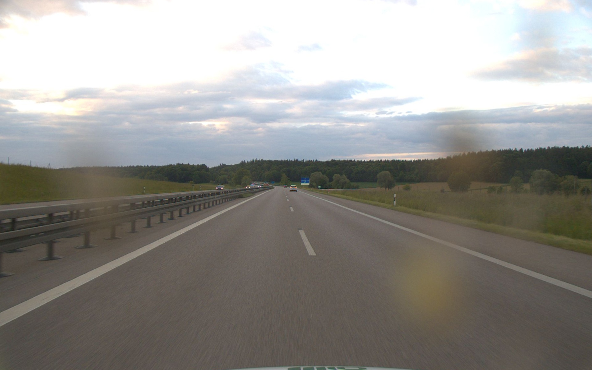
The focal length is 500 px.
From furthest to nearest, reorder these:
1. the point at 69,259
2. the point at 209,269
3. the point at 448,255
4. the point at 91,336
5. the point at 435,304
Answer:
the point at 448,255 > the point at 69,259 > the point at 209,269 > the point at 435,304 > the point at 91,336

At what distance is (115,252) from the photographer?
11.0 m

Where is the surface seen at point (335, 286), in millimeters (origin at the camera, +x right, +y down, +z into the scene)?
(519, 1505, 7511)

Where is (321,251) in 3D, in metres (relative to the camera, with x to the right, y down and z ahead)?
(0.46, 1.51, 11.45)

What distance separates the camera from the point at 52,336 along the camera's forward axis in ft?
16.1

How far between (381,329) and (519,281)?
12.9 ft

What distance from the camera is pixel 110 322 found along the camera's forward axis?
17.7ft

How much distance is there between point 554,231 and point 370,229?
658cm

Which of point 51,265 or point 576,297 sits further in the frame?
point 51,265

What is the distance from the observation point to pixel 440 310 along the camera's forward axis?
6.15 m

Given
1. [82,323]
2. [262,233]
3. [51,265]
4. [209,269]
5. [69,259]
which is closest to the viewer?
[82,323]

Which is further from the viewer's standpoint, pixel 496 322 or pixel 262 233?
pixel 262 233

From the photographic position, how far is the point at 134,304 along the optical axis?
625 centimetres

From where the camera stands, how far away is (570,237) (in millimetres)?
14322

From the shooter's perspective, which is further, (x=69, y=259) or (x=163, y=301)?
(x=69, y=259)

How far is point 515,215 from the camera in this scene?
21128 mm

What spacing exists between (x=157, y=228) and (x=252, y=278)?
1040cm

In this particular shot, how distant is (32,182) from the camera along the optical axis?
5298cm

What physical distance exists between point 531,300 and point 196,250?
281 inches

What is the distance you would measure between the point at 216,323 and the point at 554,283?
5.72m

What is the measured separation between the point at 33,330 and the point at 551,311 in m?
5.92

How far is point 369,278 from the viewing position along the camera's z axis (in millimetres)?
8266

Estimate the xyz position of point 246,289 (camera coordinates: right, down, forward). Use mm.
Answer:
(-797, 1487, 7253)
